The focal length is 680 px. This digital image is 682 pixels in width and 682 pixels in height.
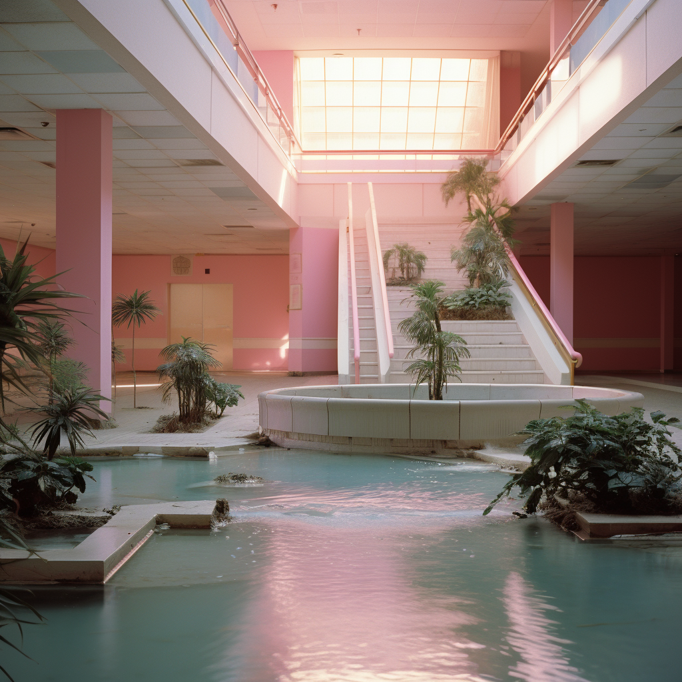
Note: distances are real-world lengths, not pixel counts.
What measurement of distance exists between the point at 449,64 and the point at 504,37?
3.31m

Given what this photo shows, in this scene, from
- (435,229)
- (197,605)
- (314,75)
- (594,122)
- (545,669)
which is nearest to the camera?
(545,669)

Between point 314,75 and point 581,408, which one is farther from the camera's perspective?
point 314,75

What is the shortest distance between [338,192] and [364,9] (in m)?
4.28

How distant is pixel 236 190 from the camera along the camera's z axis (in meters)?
12.2

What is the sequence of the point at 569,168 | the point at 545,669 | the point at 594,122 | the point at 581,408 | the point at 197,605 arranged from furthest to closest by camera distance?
the point at 569,168, the point at 594,122, the point at 581,408, the point at 197,605, the point at 545,669

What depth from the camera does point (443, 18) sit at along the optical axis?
16.4 m

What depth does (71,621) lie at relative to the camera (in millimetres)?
2766

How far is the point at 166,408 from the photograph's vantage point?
34.8 feet

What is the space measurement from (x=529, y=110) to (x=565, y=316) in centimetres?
416

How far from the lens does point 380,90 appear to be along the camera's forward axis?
2153cm

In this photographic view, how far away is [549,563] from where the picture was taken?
137 inches

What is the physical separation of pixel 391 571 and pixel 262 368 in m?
17.7

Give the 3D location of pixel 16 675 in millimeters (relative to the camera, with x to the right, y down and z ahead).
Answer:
(-1120, 1154, 2338)

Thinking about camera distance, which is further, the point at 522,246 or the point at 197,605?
the point at 522,246

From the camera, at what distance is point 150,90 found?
713 cm

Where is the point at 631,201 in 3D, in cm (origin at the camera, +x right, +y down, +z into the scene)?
(565, -271, 1316)

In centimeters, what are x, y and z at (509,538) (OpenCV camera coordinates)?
(98, 115, 392)

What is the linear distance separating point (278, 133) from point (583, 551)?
38.7 feet

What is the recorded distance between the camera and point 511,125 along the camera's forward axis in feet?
48.9

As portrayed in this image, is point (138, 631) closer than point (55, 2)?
Yes

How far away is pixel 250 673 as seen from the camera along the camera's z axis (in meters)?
2.35

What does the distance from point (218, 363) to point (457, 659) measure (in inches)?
274
